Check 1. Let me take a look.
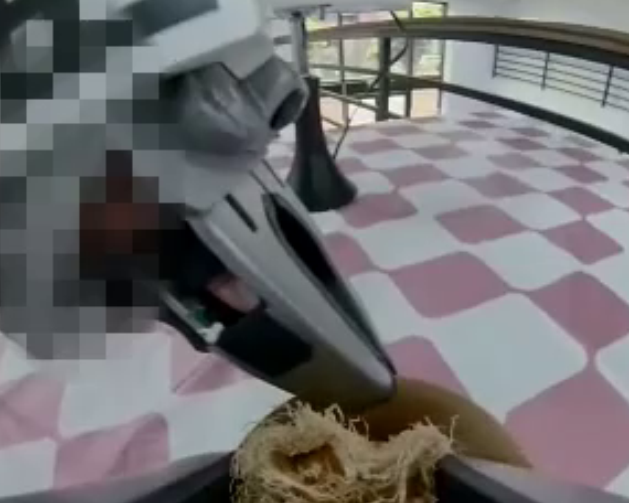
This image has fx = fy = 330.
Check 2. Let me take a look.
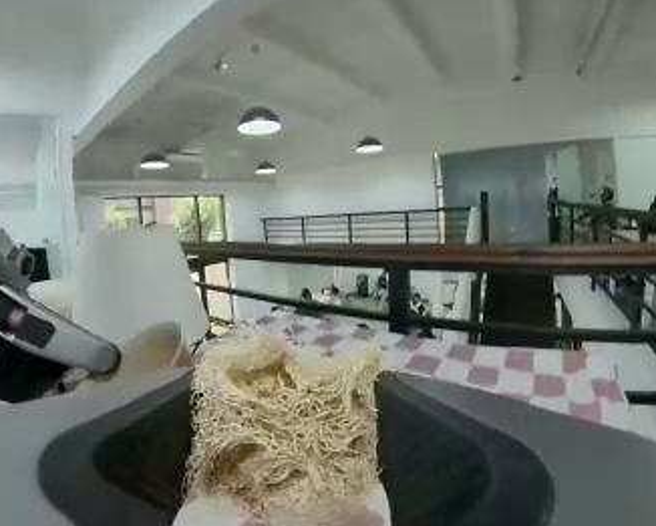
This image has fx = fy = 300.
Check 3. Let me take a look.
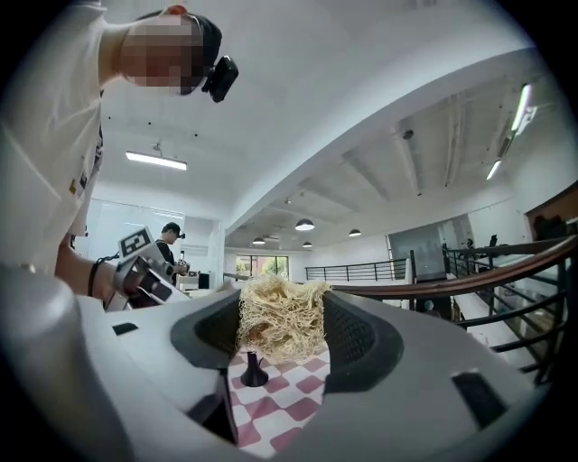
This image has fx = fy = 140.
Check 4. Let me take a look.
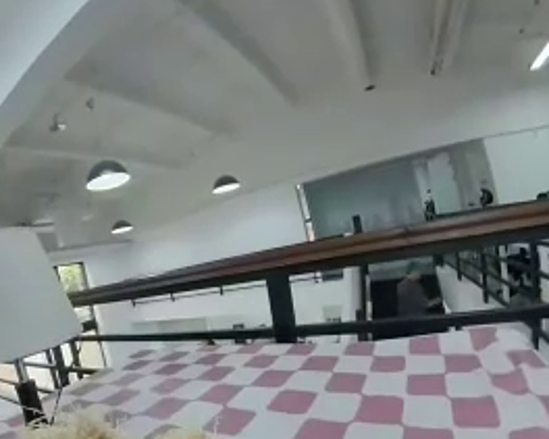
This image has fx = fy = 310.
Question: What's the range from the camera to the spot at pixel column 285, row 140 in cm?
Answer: 630.3 cm

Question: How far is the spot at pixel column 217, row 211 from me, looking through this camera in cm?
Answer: 661.7 cm

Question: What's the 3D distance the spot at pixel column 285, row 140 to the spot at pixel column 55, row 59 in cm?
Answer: 521.7 cm

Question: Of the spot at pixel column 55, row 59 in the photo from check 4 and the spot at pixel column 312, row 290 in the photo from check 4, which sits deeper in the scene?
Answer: the spot at pixel column 312, row 290 in the photo from check 4

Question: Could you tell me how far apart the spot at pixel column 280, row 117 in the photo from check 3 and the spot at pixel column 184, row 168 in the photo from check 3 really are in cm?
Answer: 192.6 cm

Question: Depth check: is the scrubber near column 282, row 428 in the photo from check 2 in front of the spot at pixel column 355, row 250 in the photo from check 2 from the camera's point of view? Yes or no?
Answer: yes

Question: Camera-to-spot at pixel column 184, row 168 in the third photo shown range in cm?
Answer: 200.1 cm

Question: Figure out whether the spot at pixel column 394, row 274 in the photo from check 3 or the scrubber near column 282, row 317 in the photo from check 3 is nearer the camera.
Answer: the scrubber near column 282, row 317 in the photo from check 3

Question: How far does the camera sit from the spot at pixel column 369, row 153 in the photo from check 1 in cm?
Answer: 50.4 cm

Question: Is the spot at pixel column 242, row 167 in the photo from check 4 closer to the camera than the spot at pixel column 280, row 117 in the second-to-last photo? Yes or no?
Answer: no

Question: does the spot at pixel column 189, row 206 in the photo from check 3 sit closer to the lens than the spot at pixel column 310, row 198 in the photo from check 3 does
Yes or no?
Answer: yes

